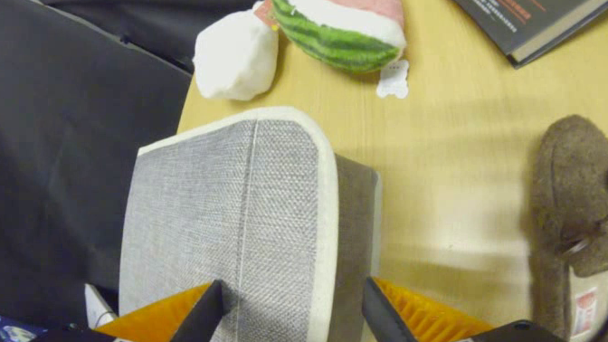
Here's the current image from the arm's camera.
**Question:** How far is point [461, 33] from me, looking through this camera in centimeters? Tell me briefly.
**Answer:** 27.2 centimeters.

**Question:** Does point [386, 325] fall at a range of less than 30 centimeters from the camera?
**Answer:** Yes.

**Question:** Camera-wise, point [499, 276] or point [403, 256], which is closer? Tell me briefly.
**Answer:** Point [499, 276], it seems.

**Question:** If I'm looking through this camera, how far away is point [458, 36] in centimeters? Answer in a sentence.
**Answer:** It's 27.4 centimeters away.

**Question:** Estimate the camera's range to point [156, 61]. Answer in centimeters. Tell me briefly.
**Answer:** Looks like 86.4 centimeters.

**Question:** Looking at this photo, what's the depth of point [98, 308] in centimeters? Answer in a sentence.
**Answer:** It's 73.9 centimeters away.

